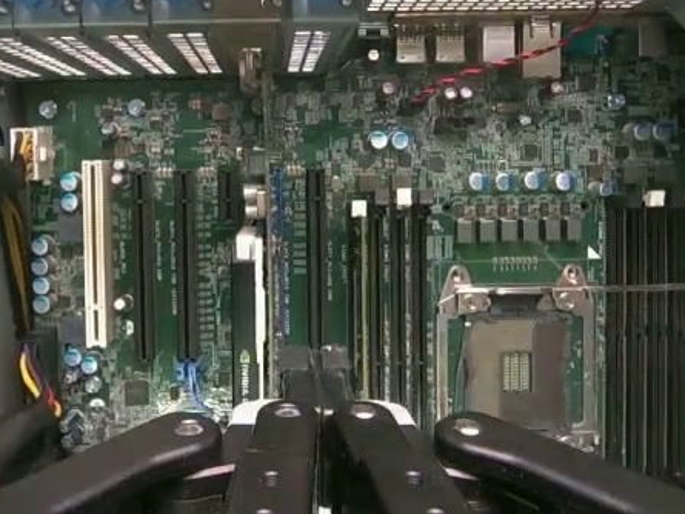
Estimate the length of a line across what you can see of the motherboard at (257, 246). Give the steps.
True size ≈ 27.9 cm
Edge pixels: (32, 250), (625, 240)
Size in pixels = √((625 - 32)² + (250 - 240)²) = 593 px
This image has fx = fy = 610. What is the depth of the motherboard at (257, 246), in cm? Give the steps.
Depth = focal length × true size / size in pixels = 610 × 27.9 / 593 = 28.7 cm
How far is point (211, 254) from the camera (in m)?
0.29
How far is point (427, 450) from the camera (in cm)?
9.4
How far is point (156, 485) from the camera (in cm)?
9.1
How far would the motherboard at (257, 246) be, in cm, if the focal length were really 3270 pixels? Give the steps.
Depth = focal length × true size / size in pixels = 3270 × 27.9 / 593 = 153.8 cm
